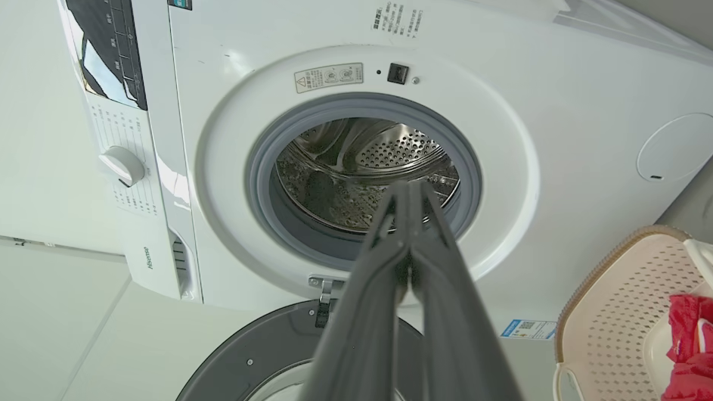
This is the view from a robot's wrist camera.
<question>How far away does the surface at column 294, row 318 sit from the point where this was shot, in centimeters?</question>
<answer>65.4 cm</answer>
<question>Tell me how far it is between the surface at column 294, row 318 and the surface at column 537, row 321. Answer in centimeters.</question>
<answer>47.6 cm</answer>
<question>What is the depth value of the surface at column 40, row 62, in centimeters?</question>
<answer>104.8 cm</answer>
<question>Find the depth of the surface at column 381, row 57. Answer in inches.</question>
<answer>16.3 in</answer>
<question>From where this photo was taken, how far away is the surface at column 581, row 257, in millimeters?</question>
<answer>598 mm</answer>
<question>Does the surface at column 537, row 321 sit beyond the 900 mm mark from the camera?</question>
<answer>no</answer>
